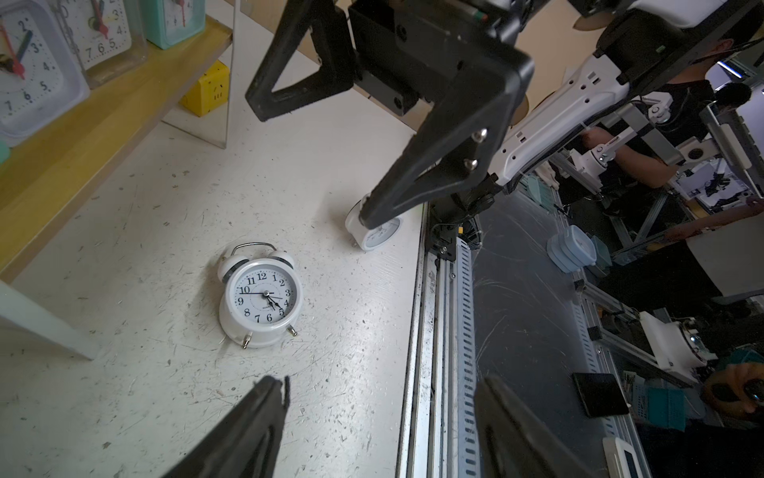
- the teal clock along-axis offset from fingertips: 21.7cm
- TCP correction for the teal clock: 17.5cm to the left, then 14.2cm up
